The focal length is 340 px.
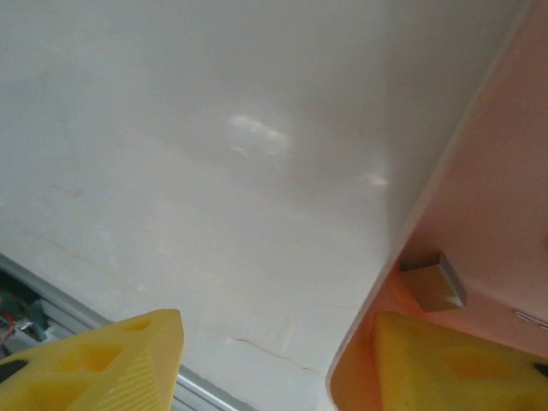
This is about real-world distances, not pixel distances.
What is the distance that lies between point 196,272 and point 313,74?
10.5 cm

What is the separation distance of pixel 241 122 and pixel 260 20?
0.029 meters

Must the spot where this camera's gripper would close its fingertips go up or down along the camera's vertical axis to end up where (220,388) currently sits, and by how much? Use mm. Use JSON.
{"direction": "down", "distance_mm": 84}

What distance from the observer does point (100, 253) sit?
185 millimetres

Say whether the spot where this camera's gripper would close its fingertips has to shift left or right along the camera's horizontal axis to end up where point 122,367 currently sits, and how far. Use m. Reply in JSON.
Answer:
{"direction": "left", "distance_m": 0.029}

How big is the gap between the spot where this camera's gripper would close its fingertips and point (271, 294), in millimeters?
47

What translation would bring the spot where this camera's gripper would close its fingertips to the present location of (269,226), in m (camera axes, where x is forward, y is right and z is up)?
(0.026, -0.002, 0.026)

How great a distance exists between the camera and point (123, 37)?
104 mm

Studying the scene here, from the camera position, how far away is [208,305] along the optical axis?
16.6cm

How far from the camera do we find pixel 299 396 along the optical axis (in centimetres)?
17.7

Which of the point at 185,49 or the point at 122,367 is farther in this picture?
the point at 185,49

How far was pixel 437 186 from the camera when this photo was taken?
0.087 metres

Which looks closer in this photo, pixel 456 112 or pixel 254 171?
pixel 456 112

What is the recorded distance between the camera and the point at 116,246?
17.4 cm

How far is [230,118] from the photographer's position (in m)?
0.103

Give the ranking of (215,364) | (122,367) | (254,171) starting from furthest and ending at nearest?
(215,364) → (254,171) → (122,367)

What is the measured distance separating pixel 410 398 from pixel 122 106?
0.122m

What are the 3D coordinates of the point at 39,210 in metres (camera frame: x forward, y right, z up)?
(0.188, -0.132, -0.003)

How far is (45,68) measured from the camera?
12.6 centimetres

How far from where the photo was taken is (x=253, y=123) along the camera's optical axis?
0.101m

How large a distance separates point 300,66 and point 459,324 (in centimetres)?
9.3

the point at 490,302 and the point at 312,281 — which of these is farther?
the point at 312,281

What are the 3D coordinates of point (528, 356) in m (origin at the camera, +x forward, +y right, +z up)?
(0.066, 0.051, -0.030)

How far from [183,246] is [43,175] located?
8.5 centimetres

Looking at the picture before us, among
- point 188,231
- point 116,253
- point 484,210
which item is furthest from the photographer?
point 116,253

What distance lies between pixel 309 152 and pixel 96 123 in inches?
3.44

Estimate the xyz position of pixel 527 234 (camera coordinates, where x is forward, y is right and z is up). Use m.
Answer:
(0.083, 0.064, -0.007)
